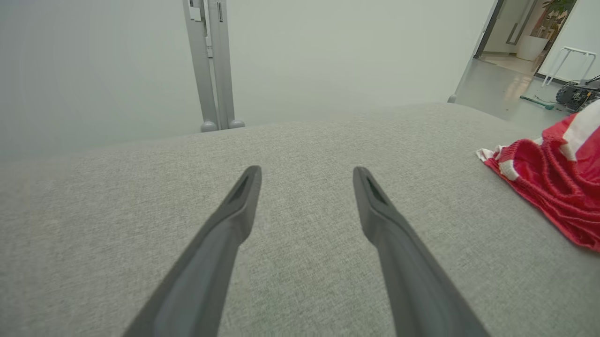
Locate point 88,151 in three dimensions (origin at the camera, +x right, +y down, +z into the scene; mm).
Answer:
(-235, -9, 247)

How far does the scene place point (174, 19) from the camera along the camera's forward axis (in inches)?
17.52

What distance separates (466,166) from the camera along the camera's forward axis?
0.268 m

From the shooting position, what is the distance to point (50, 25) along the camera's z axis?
0.366 meters

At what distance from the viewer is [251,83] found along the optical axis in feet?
1.880

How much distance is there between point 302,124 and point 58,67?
46.9cm

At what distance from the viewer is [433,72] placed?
2.815 ft

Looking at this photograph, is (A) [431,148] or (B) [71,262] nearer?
(B) [71,262]

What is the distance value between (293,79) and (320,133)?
358 mm

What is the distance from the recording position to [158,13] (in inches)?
16.89

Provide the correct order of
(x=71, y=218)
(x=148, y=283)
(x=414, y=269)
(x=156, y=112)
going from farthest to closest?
(x=156, y=112)
(x=71, y=218)
(x=148, y=283)
(x=414, y=269)

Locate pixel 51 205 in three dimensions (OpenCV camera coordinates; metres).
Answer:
(-0.198, 0.036, 0.173)

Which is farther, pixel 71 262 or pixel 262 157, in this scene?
pixel 262 157

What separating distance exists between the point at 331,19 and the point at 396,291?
64.5 cm

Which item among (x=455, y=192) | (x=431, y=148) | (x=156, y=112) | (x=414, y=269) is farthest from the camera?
(x=156, y=112)

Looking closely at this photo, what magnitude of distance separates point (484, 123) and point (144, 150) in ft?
1.741

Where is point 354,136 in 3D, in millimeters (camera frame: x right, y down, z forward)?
(73, -32, 309)

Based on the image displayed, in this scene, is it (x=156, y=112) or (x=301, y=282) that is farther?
(x=156, y=112)

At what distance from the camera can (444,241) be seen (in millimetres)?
174

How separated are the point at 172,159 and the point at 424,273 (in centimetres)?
24.4

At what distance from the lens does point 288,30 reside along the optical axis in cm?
54.1

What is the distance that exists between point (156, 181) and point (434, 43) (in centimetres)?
93.1

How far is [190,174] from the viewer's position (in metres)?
0.215
